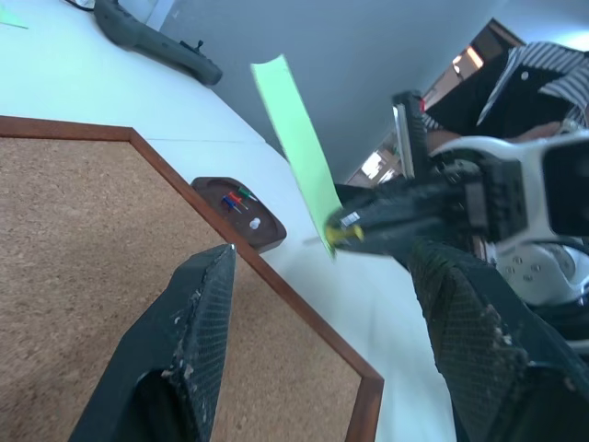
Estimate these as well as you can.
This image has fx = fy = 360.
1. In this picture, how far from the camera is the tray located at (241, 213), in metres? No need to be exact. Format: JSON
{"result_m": 0.35}
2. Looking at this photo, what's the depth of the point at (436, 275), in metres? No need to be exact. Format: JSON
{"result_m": 0.09}
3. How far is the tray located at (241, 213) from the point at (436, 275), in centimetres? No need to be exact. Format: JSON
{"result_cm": 28}
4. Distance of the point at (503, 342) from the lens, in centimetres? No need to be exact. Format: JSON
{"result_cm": 6}
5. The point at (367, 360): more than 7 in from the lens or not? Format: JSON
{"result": true}
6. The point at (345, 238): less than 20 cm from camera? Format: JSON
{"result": true}
